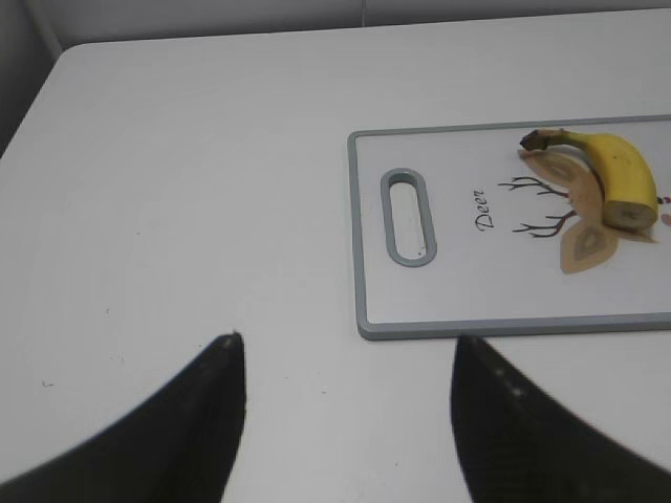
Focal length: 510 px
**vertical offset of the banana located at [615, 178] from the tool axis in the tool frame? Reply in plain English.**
It's 3.0 cm down.

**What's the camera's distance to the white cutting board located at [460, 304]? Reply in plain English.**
Maybe 38.1 cm.

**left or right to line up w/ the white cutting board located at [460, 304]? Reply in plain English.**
Right for the white cutting board located at [460, 304].

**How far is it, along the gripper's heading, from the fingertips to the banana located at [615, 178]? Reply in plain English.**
Approximately 30.6 cm.

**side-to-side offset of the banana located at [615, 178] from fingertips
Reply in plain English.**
Looks like 21.8 cm to the right.

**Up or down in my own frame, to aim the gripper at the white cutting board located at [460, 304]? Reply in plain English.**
It's down.

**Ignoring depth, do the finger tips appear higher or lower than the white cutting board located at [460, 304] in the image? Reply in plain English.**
In the image, the finger tips appear lower than the white cutting board located at [460, 304].

